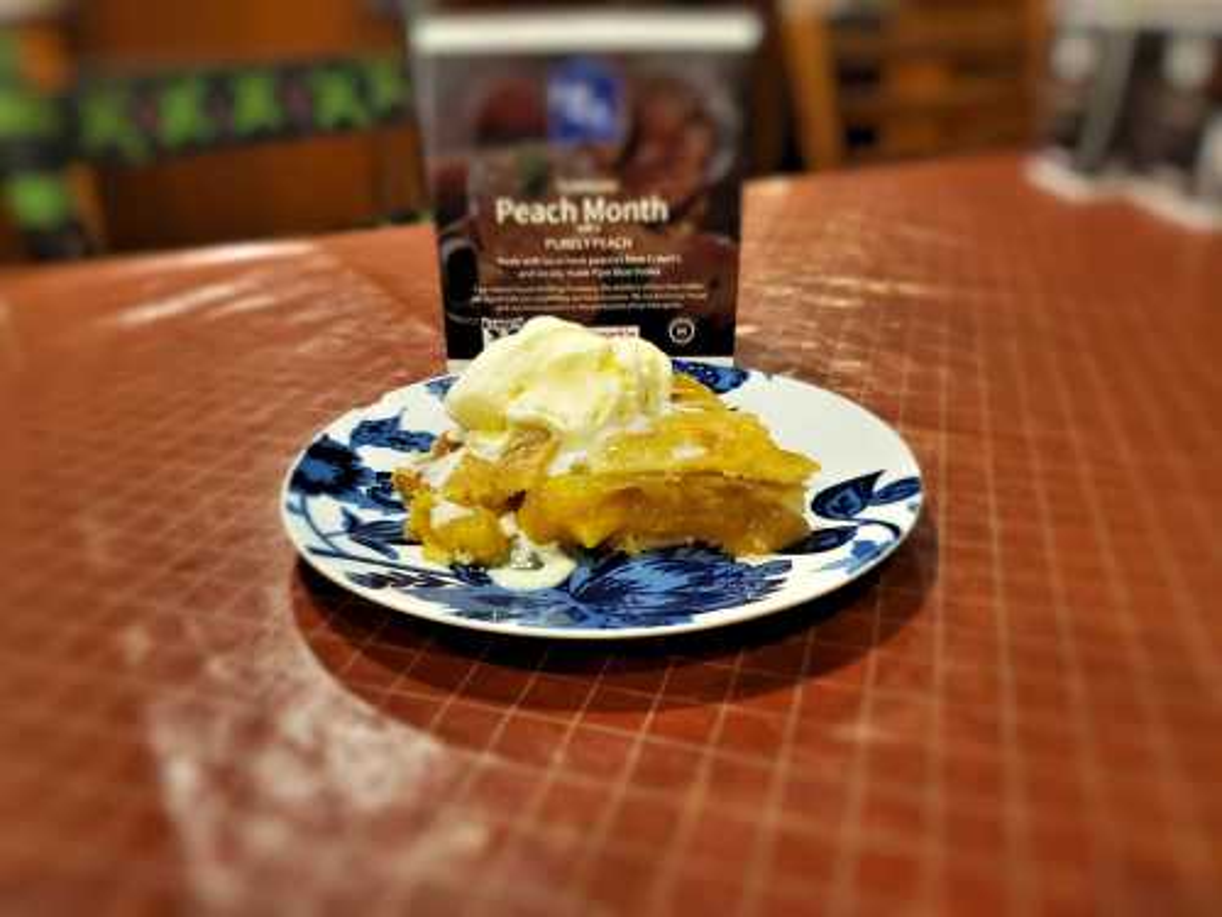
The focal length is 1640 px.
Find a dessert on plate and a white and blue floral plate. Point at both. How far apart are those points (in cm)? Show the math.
Dessert on plate: at (595, 460), depth ≈ 54.3 cm
White and blue floral plate: at (604, 585), depth ≈ 52.7 cm
Offset in the image plane ≈ 4.0 cm
Depth offset = 54.3 - 52.7 = 1.6 cm
Total distance = sqrt(offset in the image plane^2 + depth offset^2) = sqrt(4.0^2 + 1.6^2) = 4.3 cm
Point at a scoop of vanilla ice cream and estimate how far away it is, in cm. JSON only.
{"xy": [558, 385], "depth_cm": 56.0}
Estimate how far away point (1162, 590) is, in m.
0.548
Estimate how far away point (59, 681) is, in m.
0.492
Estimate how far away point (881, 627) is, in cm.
52.1
